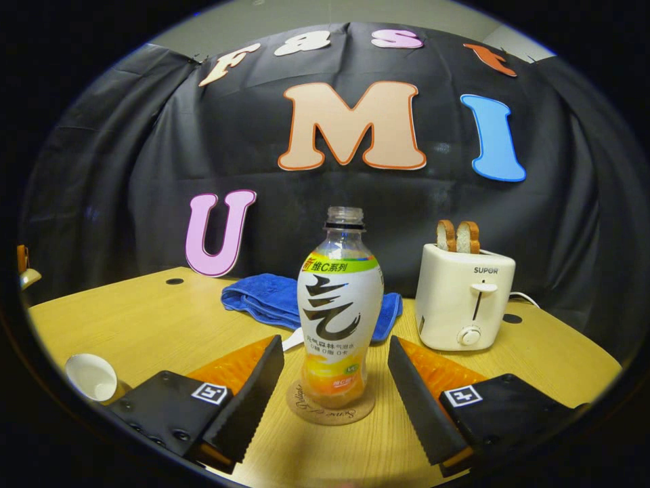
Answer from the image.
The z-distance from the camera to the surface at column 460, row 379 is 7.4 cm.
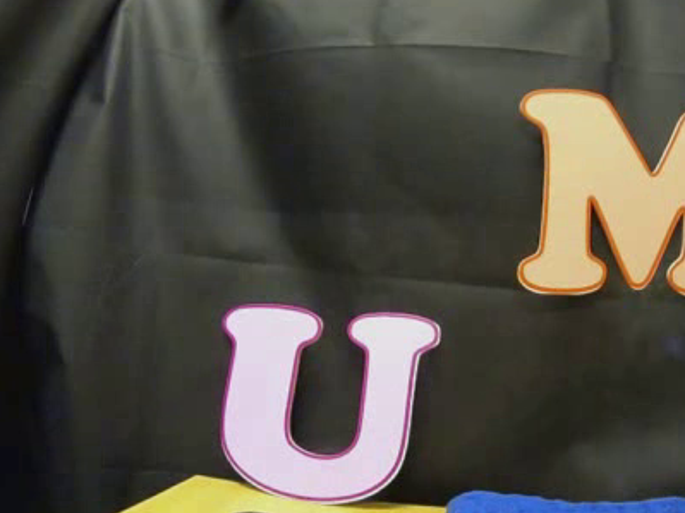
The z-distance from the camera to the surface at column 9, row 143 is 65.0 cm.
